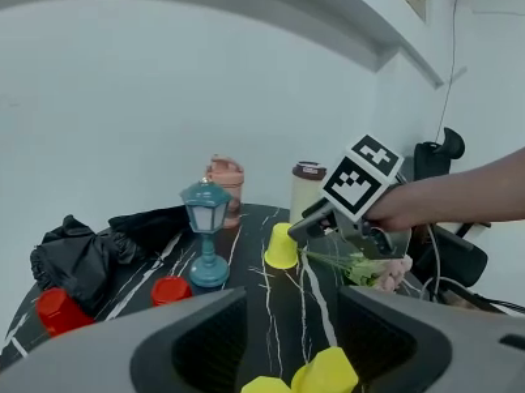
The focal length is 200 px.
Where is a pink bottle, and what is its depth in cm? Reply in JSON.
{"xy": [223, 170], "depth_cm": 46.7}
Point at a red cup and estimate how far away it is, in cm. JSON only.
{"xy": [171, 289], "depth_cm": 21.6}
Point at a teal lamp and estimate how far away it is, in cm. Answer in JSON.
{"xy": [205, 200], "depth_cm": 26.9}
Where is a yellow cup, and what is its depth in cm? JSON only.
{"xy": [281, 256], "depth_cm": 39.3}
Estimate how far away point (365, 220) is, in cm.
24.3
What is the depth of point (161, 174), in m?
0.517
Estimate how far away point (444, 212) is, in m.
0.196
